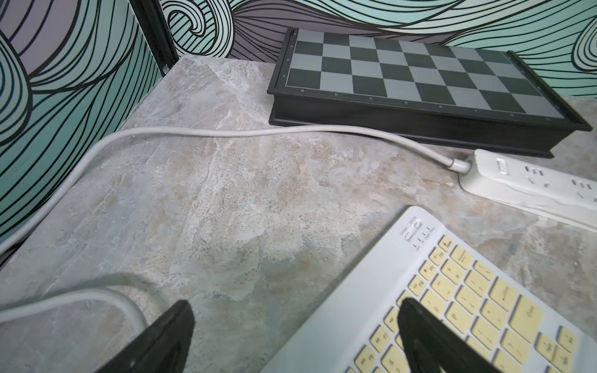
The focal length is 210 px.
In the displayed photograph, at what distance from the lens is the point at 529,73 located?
0.963 feet

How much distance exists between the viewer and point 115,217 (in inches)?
7.68

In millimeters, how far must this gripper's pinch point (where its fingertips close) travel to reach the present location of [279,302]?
74

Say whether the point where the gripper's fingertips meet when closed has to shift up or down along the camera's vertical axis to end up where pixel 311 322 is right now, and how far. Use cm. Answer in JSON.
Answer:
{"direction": "down", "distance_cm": 4.1}

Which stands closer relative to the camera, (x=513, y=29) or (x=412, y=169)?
(x=412, y=169)

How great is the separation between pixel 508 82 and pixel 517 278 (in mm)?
249

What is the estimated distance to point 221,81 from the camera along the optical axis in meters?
0.326

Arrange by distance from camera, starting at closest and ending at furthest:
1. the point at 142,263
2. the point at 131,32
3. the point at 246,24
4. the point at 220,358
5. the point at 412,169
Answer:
the point at 220,358 < the point at 142,263 < the point at 412,169 < the point at 131,32 < the point at 246,24

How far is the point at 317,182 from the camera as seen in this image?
0.227m

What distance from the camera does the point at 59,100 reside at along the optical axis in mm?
225

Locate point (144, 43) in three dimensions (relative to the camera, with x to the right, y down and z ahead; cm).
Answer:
(-24.5, -22.4, 34.2)

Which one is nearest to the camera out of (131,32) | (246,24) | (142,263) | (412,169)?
(142,263)

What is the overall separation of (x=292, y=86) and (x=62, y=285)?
27.1cm

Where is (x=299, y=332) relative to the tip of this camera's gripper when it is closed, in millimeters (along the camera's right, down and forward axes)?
(4, 45, 55)

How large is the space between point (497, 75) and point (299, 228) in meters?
0.342

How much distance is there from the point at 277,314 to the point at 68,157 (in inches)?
11.20

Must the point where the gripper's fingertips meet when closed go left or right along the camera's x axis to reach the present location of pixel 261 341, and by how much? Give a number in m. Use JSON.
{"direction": "left", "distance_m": 0.023}

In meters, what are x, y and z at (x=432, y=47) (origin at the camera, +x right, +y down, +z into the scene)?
(0.216, -0.208, 0.326)

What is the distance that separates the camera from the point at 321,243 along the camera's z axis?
0.189 meters

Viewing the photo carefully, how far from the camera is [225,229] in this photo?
19.3 centimetres

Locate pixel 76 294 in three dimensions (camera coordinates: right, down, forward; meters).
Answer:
(-0.153, 0.068, 0.146)

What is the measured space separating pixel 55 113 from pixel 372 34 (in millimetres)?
441

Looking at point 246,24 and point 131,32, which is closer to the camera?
point 131,32

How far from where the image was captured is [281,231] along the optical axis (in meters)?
0.194

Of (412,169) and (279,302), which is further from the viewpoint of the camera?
(412,169)

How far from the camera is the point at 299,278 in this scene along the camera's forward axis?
0.564ft

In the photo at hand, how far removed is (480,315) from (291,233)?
0.519ft
